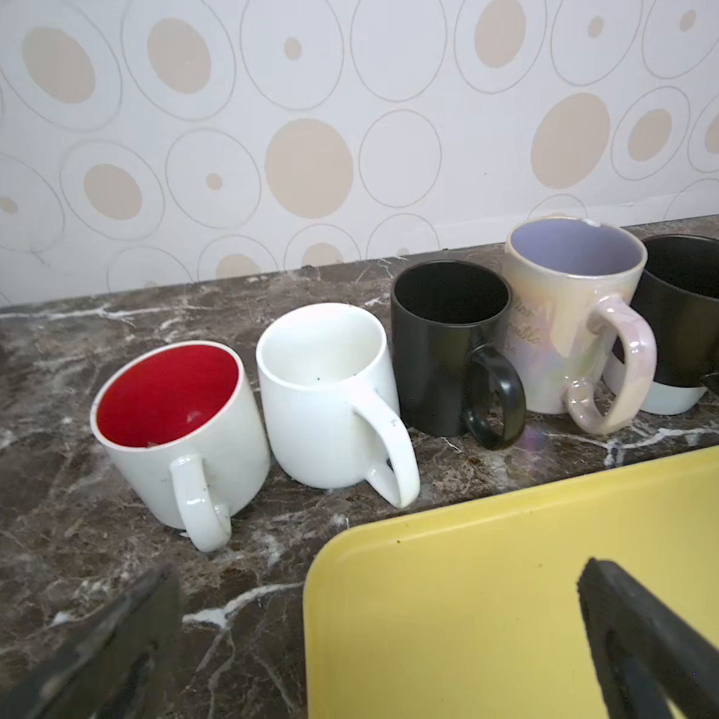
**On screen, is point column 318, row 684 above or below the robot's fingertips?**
Below

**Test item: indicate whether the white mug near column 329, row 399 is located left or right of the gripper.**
Left

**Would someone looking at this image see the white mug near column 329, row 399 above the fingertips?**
Yes

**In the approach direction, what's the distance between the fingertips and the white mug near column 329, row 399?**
0.131 m

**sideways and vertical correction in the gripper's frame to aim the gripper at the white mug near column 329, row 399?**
Left 0.027 m, down 0.031 m

